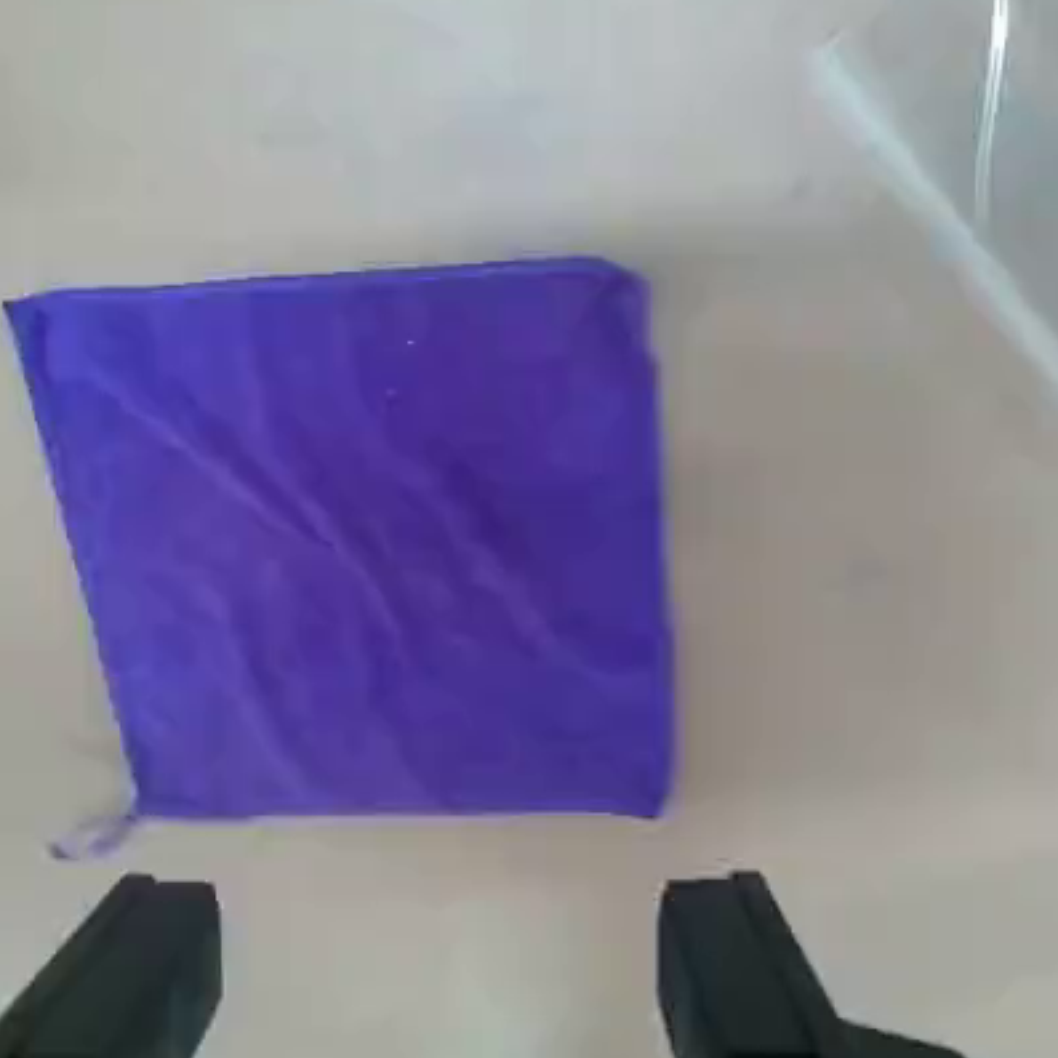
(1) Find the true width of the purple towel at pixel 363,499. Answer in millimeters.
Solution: approximately 288 mm
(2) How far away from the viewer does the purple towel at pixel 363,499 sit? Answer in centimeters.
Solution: approximately 49 cm
